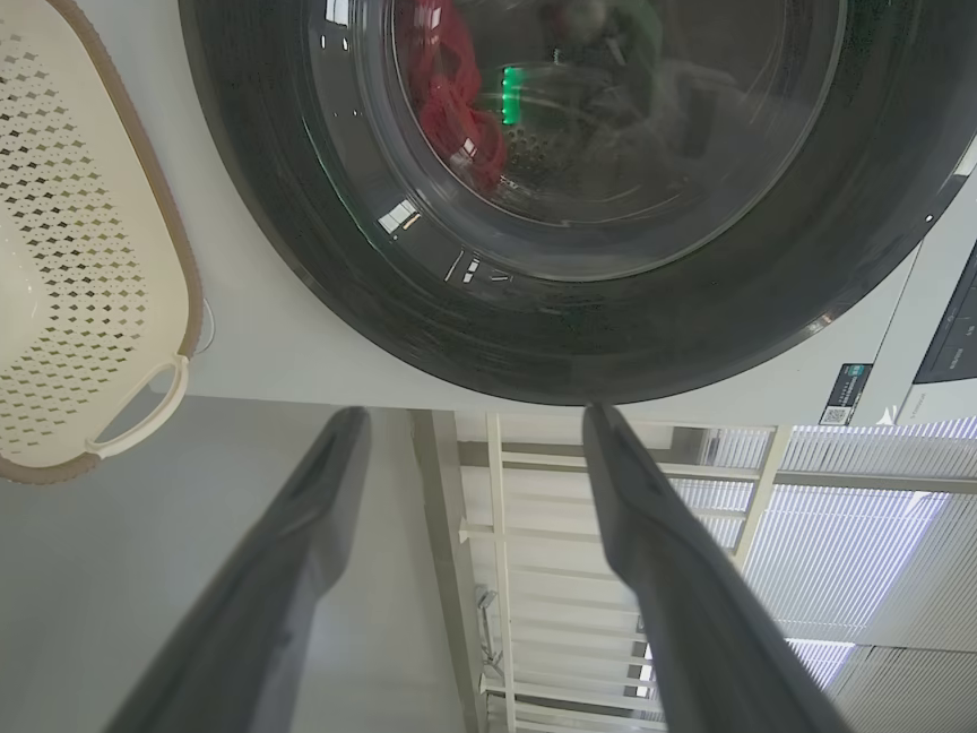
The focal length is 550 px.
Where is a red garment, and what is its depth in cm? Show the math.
Position in the image: (461, 129)
Endpoints: (408, 75), (474, 57)
Apparent size = √((474 − 408)² + (75 − 57)²) = 68 px
Real size ≈ 5.8 cm
Distance from the camera = focal length × real size ÷ apparent size = 550 × 5.8 ÷ 68 = 46.9 cm
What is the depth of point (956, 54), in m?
0.284
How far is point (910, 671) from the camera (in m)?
2.156
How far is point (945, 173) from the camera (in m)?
0.314
